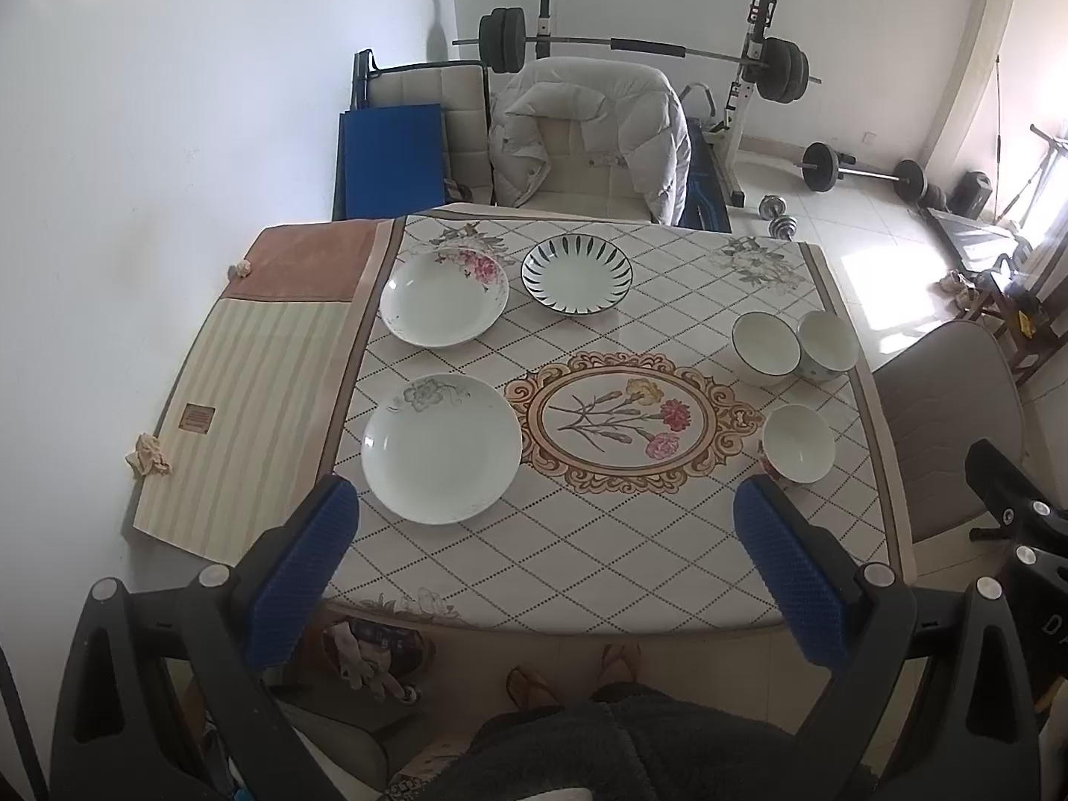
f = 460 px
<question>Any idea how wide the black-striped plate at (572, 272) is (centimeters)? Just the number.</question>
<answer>18.6</answer>
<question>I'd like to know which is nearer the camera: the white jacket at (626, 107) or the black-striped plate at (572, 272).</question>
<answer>black-striped plate</answer>
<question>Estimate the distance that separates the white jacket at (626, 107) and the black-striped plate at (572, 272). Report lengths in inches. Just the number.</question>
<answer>26.8</answer>
